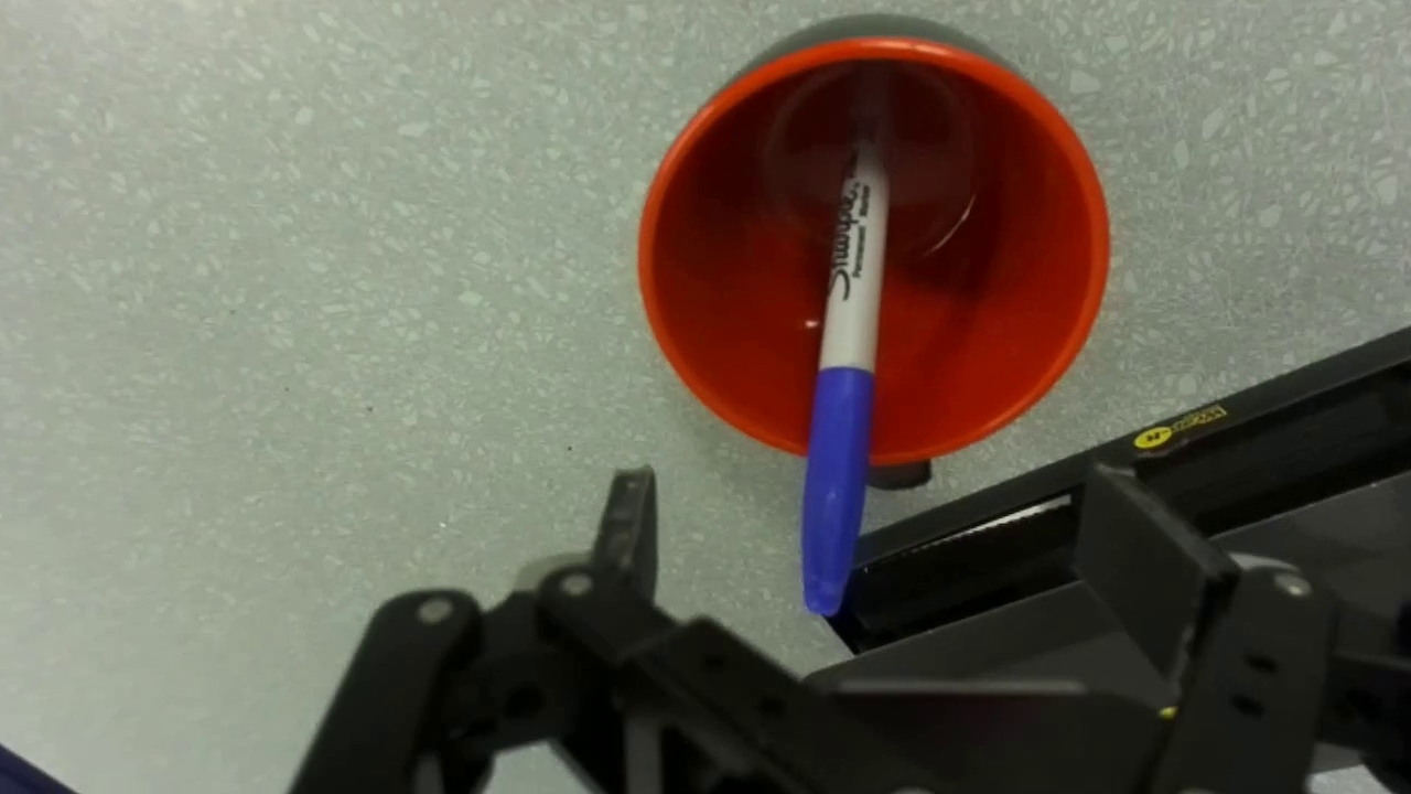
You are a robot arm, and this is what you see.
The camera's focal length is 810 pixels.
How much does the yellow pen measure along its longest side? I can't see the yellow pen here.
Find a pen and give the pixel. 843,441
